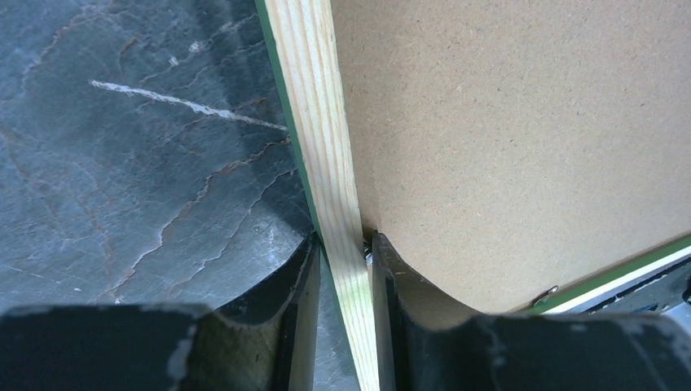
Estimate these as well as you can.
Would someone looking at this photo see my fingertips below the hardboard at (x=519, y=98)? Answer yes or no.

Yes.

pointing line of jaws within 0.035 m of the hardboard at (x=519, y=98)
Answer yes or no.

No.

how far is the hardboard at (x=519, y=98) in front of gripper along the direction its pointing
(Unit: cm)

Approximately 4.0 cm.

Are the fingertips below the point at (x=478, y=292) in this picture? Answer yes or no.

No.

